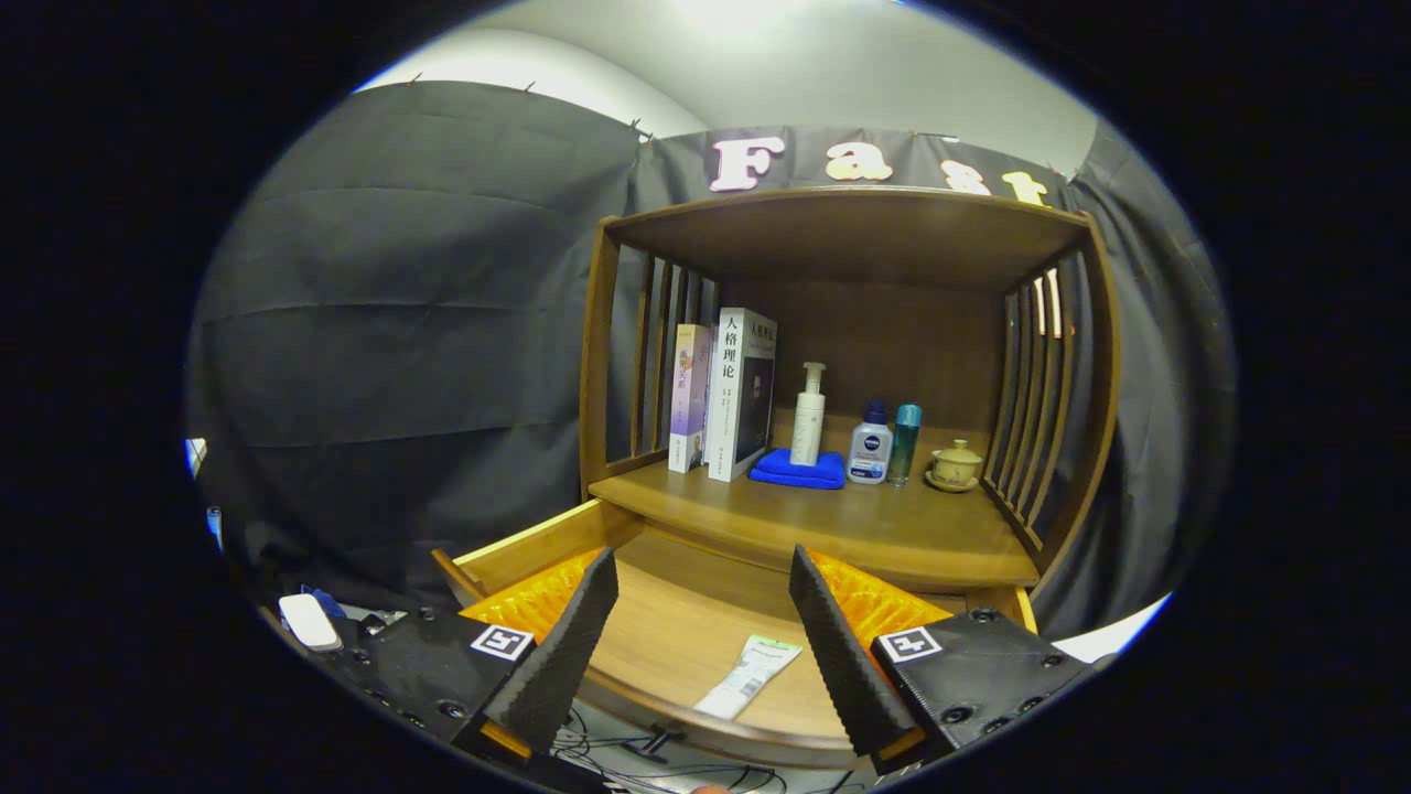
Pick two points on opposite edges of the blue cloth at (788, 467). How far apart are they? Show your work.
Real size ≈ 12.5 cm
Endpoints: (755, 465), (843, 471)
Apparent size = √((843 − 755)² + (471 − 465)²) = 88 px
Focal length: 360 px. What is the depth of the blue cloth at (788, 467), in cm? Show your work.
Distance = focal length × real size / apparent size = 360 × 12.5 / 88 = 51.1 cm
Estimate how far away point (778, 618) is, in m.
0.33
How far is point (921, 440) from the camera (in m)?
0.55
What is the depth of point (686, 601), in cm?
35.4
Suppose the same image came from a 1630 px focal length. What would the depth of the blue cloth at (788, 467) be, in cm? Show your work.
Distance = focal length × real size / apparent size = 1630 × 12.5 / 88 = 231.5 cm
